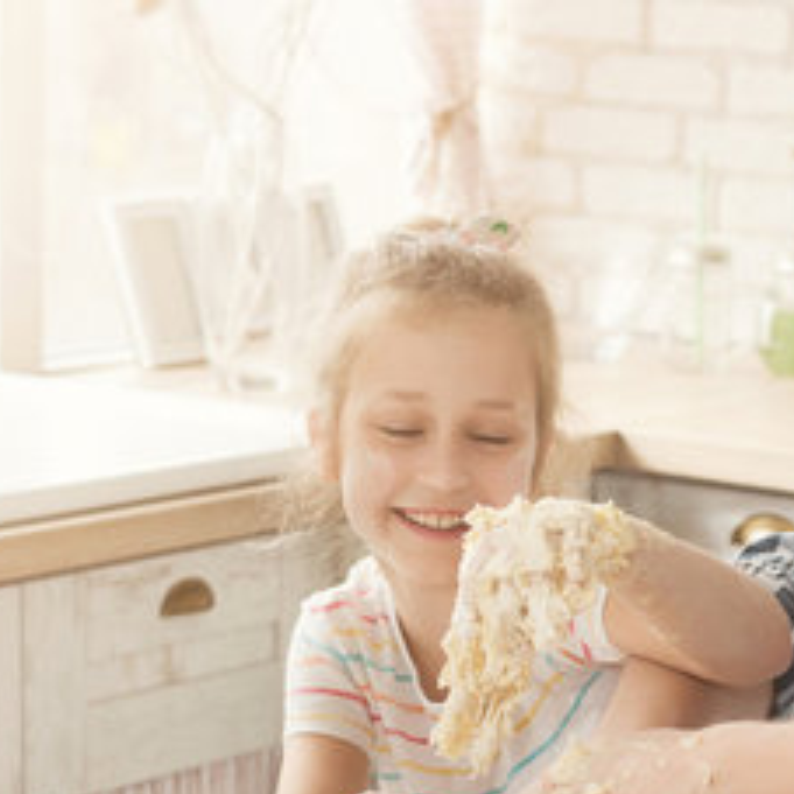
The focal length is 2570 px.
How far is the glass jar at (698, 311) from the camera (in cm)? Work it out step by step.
Endpoints: (698, 237), (698, 369)
Actual size ≈ 20.1 cm
Size in the image = 369 - 237 = 132 px
Depth = focal length * actual size / size in the image = 2570 * 20.1 / 132 = 391.3 cm
